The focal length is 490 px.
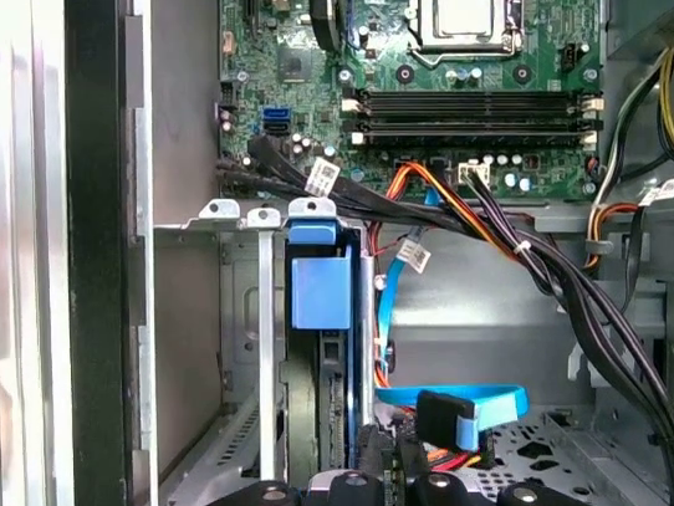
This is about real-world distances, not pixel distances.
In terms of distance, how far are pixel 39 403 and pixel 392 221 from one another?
290 mm

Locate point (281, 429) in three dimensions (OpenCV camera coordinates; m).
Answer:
(-0.021, 0.068, 0.189)

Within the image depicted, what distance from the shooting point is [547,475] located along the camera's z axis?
255mm

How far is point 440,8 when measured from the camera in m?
0.308

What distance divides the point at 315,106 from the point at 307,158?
0.112 ft

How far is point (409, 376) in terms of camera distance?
1.107ft

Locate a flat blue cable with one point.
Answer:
(499, 407)

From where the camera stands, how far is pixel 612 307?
0.236m

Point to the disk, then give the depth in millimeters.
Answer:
(322, 305), 182 millimeters

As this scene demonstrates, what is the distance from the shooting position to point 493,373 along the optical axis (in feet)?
1.094

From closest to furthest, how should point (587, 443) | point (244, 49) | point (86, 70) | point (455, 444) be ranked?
point (455, 444)
point (86, 70)
point (587, 443)
point (244, 49)

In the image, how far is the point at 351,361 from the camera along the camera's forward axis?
0.190 meters

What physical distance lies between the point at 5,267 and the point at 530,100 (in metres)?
0.377

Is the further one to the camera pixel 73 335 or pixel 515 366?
pixel 515 366

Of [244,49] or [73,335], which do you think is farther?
[244,49]

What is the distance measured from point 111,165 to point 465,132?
193 mm

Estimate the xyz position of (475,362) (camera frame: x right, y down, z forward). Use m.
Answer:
(0.096, 0.075, 0.334)

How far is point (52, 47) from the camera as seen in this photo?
1.145ft

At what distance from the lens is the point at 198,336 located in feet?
0.950
